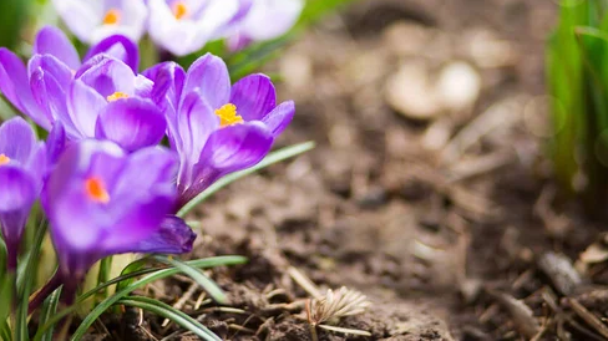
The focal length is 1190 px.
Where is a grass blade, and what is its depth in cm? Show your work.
Pixel: (246, 172)
Edges: (177, 212), (313, 142)
Size in the image = sqrt((313 - 177)^2 + (212 - 142)^2) = 153 px
Actual size: about 5.9 cm
Depth = focal length * actual size / size in the image = 1190 * 5.9 / 153 = 45.9 cm
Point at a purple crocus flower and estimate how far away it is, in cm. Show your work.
Pixel: (111, 207)
Edges: (50, 232), (173, 181)
Size in the image = sqrt((173 - 50)^2 + (232 - 181)^2) = 133 px
Actual size: about 4.0 cm
Depth = focal length * actual size / size in the image = 1190 * 4.0 / 133 = 35.8 cm
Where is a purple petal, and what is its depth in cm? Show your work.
Pixel: (228, 154)
Edges: (181, 191), (264, 127)
Size in the image = sqrt((264 - 181)^2 + (191 - 127)^2) = 105 px
Actual size: about 3.4 cm
Depth = focal length * actual size / size in the image = 1190 * 3.4 / 105 = 38.5 cm
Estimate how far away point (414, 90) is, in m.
0.647
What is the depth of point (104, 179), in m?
0.354
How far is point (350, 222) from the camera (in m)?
0.541
